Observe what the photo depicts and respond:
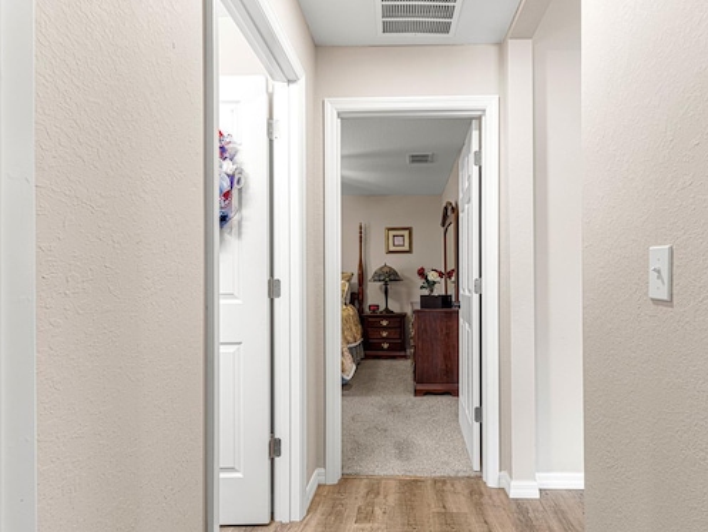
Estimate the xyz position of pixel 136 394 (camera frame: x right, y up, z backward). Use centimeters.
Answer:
(-38, -23, -93)

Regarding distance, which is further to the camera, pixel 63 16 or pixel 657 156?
pixel 657 156

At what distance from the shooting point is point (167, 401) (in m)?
1.05

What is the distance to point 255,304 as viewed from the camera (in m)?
2.21

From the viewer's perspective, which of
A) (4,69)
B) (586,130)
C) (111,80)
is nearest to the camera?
(4,69)

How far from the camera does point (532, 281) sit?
2.44 meters

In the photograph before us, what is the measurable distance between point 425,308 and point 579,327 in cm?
209

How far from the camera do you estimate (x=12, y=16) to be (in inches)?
24.1

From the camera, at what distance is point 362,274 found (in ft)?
23.7

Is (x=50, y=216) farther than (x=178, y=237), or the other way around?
(x=178, y=237)

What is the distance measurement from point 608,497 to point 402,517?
4.19 ft

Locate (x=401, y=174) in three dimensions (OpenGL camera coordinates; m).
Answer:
(0.57, 1.08, -5.98)

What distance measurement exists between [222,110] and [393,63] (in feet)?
3.23

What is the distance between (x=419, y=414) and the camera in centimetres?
392

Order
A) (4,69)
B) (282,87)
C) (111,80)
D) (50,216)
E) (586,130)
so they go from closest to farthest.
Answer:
(4,69), (50,216), (111,80), (586,130), (282,87)

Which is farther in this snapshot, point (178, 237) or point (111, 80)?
point (178, 237)

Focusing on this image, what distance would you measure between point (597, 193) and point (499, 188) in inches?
53.7

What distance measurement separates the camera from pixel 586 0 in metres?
1.32

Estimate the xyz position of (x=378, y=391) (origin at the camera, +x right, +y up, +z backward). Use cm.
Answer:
(24, -118, -474)

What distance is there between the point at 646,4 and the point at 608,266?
1.85ft

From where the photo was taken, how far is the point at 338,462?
2.70 meters

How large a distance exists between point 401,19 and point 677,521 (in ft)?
7.51

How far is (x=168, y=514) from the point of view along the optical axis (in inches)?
41.5
